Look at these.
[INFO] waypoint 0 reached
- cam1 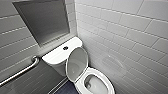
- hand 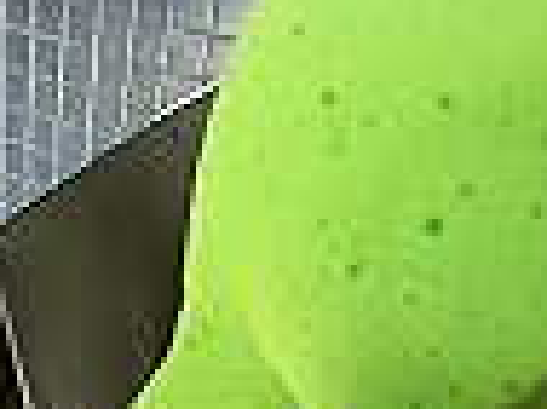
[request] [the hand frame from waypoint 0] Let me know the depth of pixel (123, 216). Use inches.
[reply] 12.4in
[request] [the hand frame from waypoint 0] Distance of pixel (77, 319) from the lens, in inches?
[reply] 15.8in
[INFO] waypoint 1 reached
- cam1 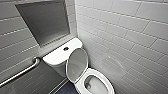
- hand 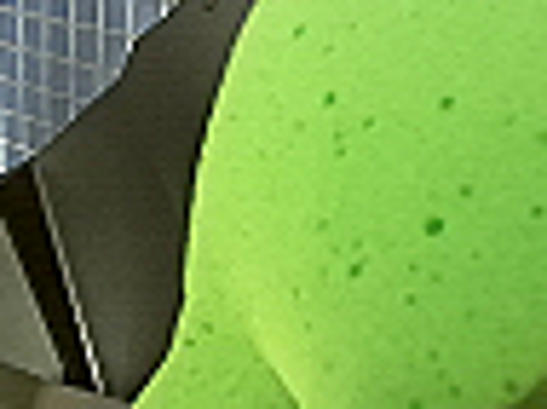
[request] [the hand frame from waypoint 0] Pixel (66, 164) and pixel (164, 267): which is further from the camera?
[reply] pixel (66, 164)
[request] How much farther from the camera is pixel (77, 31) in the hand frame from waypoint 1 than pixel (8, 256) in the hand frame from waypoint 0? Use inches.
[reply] 10.4in
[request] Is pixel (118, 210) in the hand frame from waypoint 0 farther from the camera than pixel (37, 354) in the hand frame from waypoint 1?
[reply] nope
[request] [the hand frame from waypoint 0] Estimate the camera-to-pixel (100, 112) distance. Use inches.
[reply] 25.7in
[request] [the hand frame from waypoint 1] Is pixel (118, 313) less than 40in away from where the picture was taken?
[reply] yep
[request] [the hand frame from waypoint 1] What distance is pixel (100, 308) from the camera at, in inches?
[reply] 17.4in
